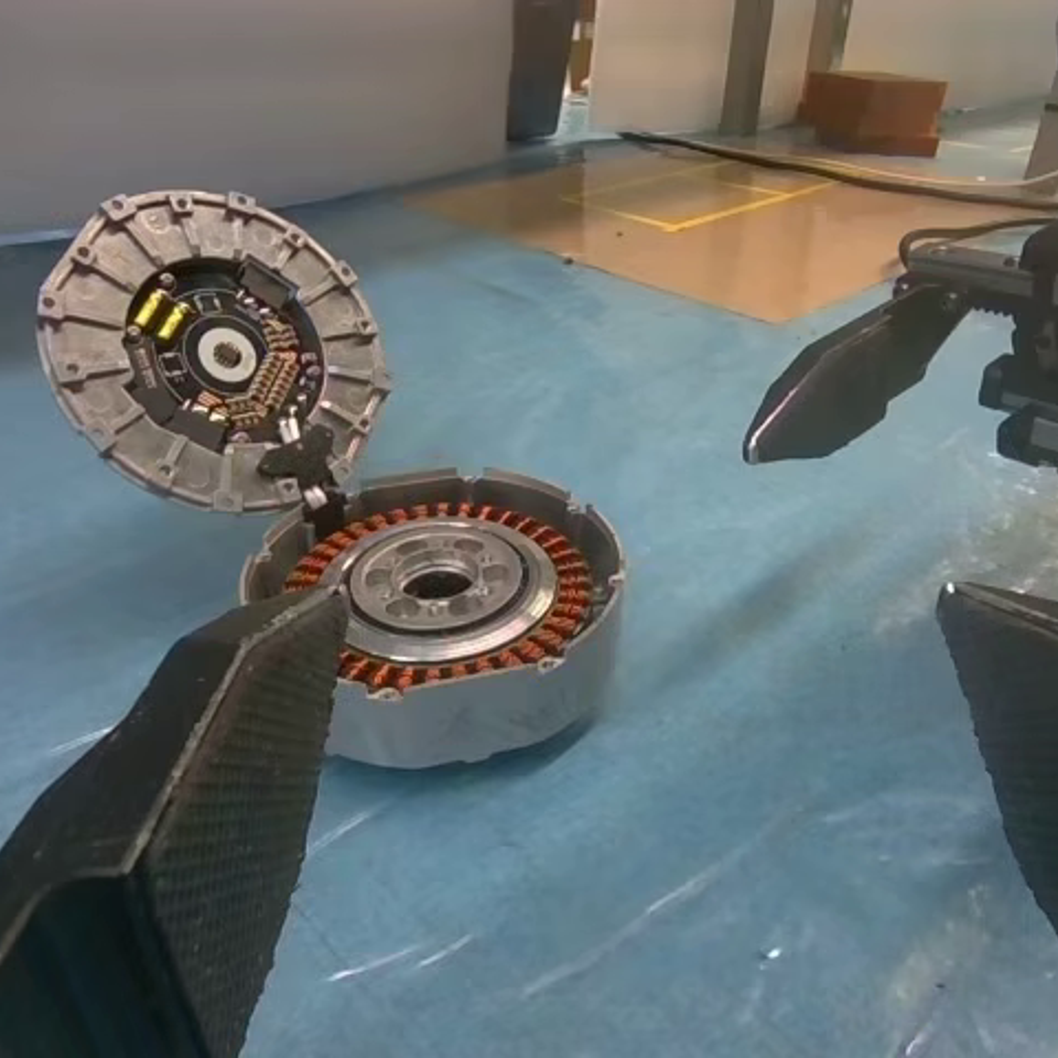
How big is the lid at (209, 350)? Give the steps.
Physical span: about 8.7 cm
Endpoints: (62, 259), (362, 444)
Apparent span = sqrt((362 - 62)^2 + (444 - 259)^2) = 352 px
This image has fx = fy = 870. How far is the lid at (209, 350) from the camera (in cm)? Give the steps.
Distance = focal length * physical span / apparent span = 870 * 8.7 / 352 = 21.5 cm
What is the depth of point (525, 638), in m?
0.20
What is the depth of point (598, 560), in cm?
22.2
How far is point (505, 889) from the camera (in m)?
0.17
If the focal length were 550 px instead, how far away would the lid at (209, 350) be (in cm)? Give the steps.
Distance = focal length * physical span / apparent span = 550 * 8.7 / 352 = 13.6 cm
